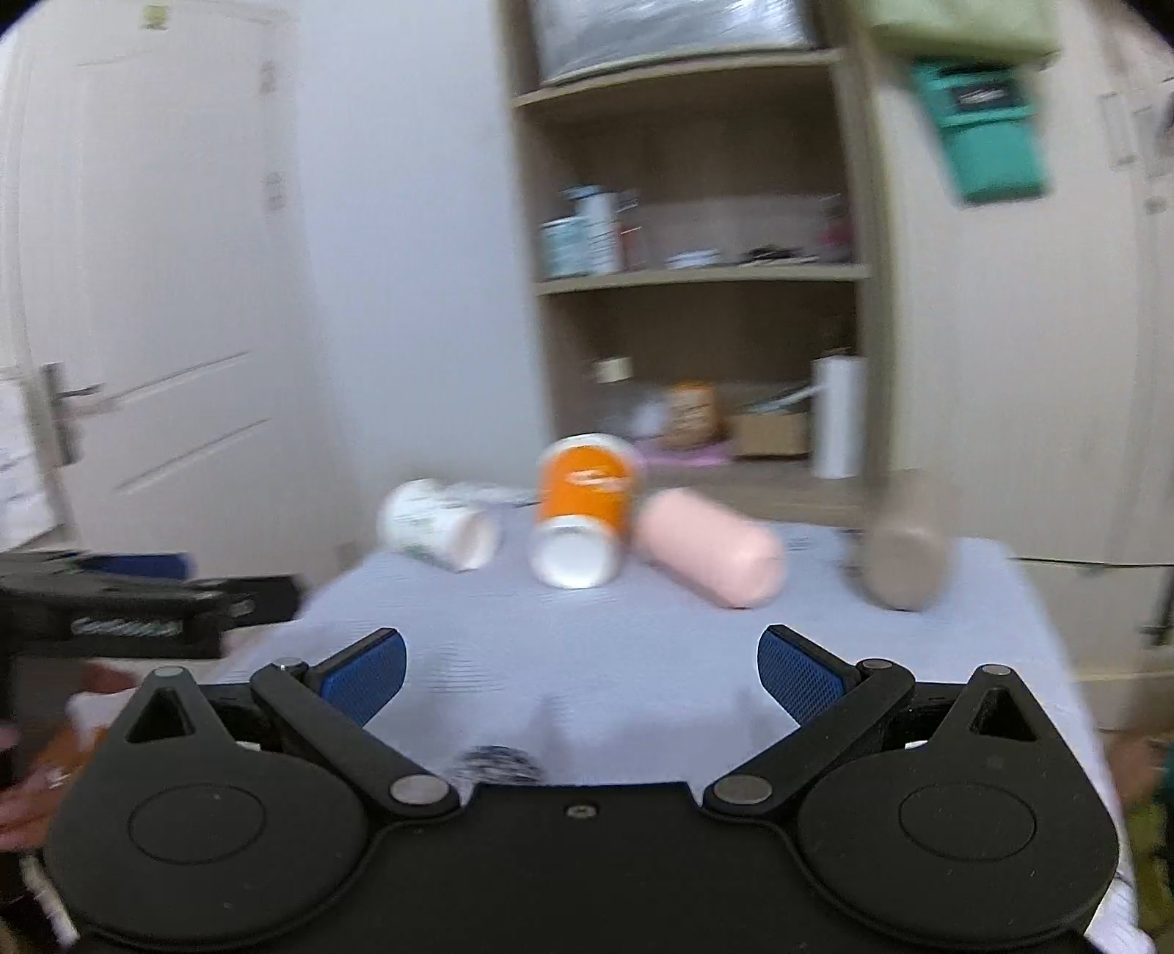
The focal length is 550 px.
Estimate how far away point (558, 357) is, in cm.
83.2
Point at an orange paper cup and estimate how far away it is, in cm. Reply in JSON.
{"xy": [588, 478], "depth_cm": 44.5}
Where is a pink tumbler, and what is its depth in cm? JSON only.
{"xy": [719, 551], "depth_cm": 35.9}
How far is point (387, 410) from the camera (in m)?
1.409
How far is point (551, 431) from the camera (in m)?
0.843
